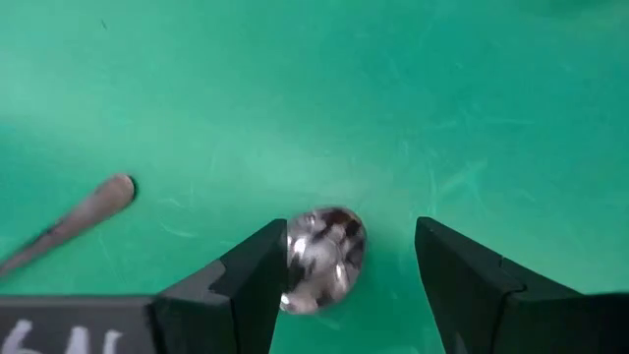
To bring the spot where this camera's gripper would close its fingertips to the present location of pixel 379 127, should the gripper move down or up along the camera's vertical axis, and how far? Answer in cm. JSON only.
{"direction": "up", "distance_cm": 4.4}

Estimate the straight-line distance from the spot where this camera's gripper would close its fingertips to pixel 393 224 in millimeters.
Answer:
48

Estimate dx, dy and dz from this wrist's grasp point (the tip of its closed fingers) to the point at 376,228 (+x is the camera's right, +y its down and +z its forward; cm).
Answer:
(1.7, 0.5, 4.2)

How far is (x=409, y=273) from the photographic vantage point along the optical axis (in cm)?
14.5

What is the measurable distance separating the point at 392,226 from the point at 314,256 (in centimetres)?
4.2

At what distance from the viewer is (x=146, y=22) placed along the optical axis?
19.0 cm

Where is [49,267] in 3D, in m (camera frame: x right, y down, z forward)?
(-0.140, 0.047, 0.163)

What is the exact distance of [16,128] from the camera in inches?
7.21

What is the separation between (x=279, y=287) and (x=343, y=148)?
8.6 cm

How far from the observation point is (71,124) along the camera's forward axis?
0.180 metres

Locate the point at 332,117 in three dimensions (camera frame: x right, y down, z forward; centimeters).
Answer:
(0.7, -3.1, 16.5)

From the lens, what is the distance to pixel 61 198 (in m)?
0.171

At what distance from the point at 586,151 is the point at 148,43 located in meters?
0.239

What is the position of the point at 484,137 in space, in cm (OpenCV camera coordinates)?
(8.1, -2.0, 15.5)

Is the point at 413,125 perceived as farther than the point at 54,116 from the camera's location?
No

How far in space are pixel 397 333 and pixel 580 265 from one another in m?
0.086

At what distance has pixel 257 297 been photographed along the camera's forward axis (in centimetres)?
7.2

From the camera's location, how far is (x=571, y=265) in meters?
0.139

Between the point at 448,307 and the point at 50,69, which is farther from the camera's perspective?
the point at 50,69

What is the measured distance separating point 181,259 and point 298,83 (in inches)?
4.28

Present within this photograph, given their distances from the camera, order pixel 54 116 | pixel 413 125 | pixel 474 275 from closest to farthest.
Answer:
pixel 474 275 → pixel 413 125 → pixel 54 116

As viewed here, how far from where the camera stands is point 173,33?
0.611 ft

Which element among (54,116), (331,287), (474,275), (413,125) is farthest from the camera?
(54,116)

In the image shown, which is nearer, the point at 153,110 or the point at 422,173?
the point at 422,173

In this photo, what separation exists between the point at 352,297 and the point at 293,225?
43mm

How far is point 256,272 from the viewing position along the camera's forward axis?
0.069 metres

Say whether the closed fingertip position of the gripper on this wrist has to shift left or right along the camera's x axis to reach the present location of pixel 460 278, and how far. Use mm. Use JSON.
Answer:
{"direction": "right", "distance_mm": 24}
